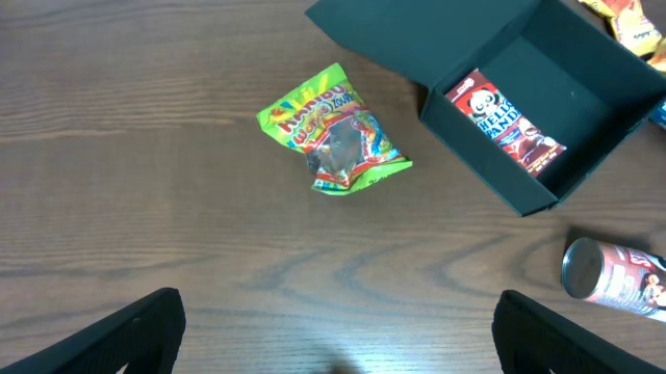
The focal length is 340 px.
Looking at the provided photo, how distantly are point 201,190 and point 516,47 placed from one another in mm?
479

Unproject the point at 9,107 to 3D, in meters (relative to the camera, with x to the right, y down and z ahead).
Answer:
(-0.486, -0.119, 0.500)

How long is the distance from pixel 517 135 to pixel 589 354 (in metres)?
0.375

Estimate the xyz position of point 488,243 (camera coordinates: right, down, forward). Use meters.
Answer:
(0.187, 0.070, 0.412)

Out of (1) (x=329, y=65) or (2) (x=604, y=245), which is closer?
(2) (x=604, y=245)

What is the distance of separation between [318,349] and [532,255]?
11.02 inches

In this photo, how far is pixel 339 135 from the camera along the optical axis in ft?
1.351

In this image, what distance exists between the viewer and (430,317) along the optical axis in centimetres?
39.7

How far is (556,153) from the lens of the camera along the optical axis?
382 millimetres

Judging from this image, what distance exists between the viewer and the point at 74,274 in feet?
1.426

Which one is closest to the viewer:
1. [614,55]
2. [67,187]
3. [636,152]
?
[614,55]

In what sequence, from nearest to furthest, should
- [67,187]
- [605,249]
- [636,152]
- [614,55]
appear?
[605,249] < [614,55] < [636,152] < [67,187]

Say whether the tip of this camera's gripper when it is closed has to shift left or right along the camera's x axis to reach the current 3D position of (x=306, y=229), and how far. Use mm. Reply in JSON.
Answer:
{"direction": "left", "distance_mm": 36}

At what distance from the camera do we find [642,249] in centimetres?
40.0

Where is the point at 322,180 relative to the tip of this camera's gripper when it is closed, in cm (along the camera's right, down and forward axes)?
(-1.5, -4.2, 30.7)

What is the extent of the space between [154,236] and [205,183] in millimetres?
94

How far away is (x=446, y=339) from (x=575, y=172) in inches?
9.43

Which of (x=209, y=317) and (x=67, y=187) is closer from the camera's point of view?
(x=209, y=317)

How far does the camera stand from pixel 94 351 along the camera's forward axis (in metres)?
0.063

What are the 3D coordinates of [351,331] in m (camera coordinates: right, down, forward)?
(0.018, 0.172, 0.399)

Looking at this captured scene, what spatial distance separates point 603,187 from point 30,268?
0.745 m

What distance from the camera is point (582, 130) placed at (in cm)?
43.9

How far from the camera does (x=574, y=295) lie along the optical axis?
1.206 ft

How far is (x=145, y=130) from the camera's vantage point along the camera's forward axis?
47.7 cm

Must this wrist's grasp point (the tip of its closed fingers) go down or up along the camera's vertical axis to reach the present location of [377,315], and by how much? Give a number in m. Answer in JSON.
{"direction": "down", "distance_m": 0.119}

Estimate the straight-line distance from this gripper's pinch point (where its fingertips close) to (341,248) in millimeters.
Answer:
329
